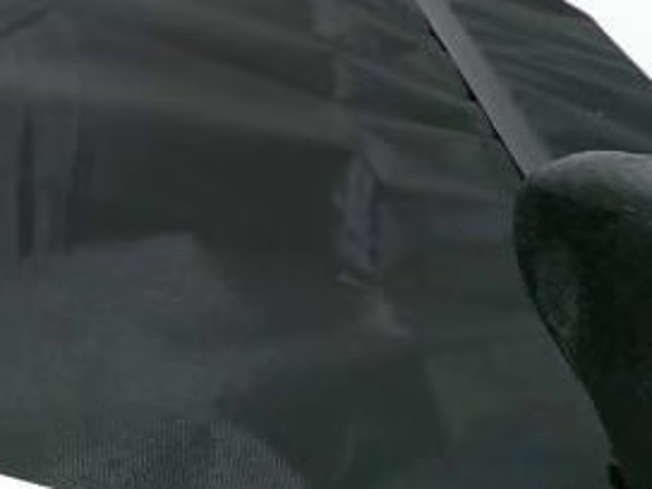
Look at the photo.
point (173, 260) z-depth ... 27 cm
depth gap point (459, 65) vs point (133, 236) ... 20 cm
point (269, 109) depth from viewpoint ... 37 cm
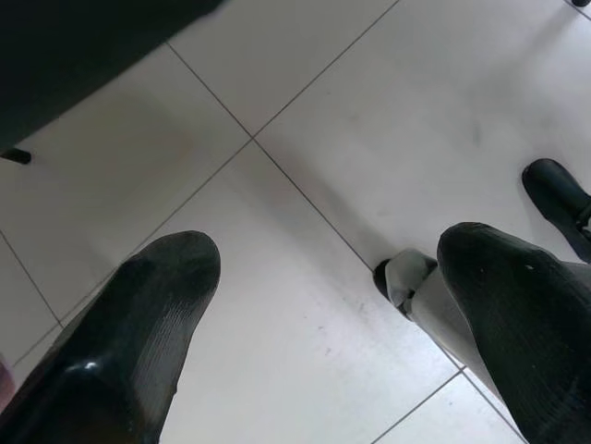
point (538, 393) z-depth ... 6 cm
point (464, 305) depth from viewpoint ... 9 cm
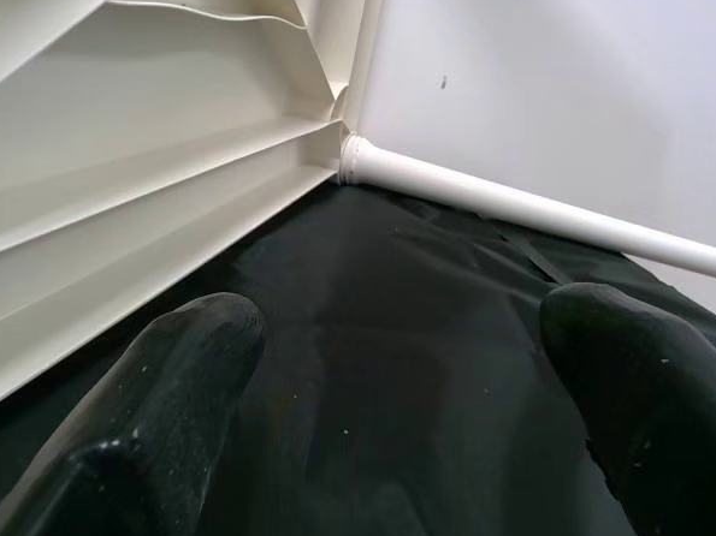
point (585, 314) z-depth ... 9 cm
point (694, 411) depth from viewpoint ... 6 cm
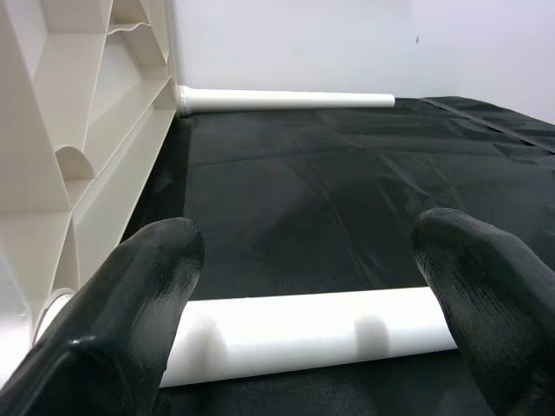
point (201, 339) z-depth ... 16 cm
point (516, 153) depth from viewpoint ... 49 cm
